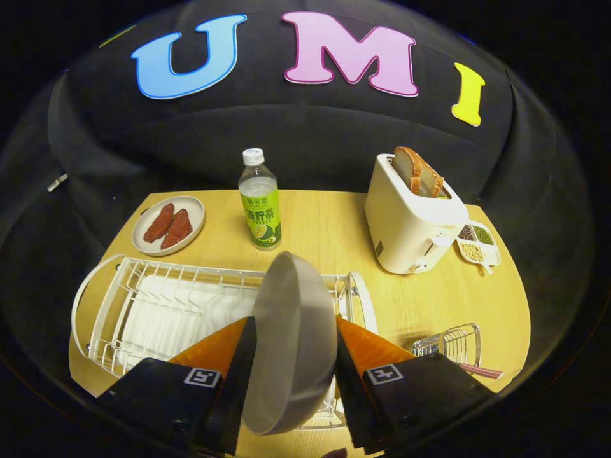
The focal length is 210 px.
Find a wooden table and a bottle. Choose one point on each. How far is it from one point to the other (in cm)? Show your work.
Wooden table: pixel (337, 229), depth ≈ 42.1 cm
Bottle: pixel (259, 200), depth ≈ 30.1 cm
Difference in the image plane ≈ 14.7 cm
Depth difference = 42.1 - 30.1 = 12.0 cm
Straight-line distance = √(difference in the image plane² + depth difference²) = √(14.7² + 12.0²) = 19.0 cm
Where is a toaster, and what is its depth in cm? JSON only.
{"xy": [410, 219], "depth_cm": 25.3}
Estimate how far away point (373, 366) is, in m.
0.07
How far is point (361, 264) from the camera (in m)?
0.35
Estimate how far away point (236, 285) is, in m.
0.31
